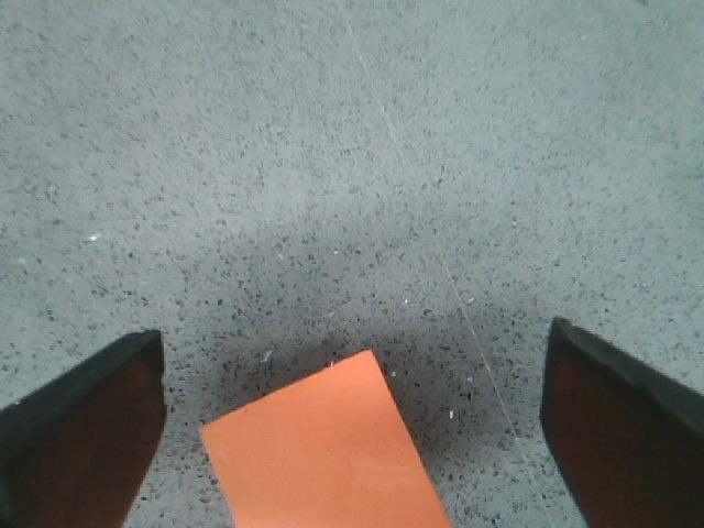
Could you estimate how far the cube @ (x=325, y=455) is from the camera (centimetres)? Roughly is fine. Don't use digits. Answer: Sixteen centimetres
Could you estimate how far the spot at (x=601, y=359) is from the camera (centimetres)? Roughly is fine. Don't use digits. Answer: Eight centimetres
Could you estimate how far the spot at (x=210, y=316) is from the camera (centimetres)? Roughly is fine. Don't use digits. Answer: Twenty-four centimetres
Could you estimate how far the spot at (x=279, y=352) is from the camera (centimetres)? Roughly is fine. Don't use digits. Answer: Twenty-four centimetres
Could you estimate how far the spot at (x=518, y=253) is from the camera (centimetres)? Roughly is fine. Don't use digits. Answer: Twenty-seven centimetres
